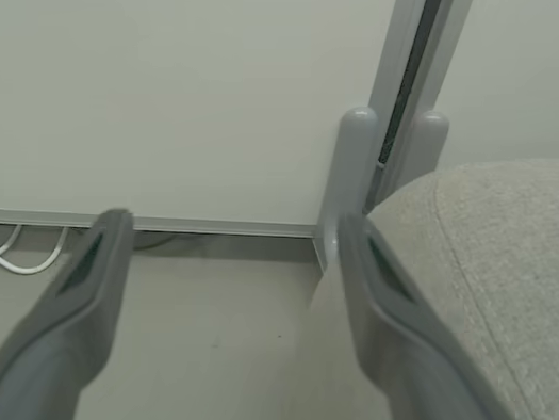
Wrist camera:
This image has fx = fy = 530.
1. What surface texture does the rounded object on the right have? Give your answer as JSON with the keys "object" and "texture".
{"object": "rounded light grey object on the right", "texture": "woven, slightly speckled fabric with a visible seam"}
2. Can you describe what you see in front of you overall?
I'm looking at a plain grey floor with pale, flat panels standing above it and grey vertical posts with rounded feet between them. A light fabric-covered object fills the right side, and some cable shows at the left under the panel's lower edge. My two gripper fingers reach in from the bottom of the view.
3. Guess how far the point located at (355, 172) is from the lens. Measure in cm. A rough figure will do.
61 centimeters
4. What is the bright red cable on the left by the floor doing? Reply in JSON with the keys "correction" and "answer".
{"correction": "The cable is white, not bright red", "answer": "It curves in a loop on the floor near the panel's lower edge"}
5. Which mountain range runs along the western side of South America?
The Andes
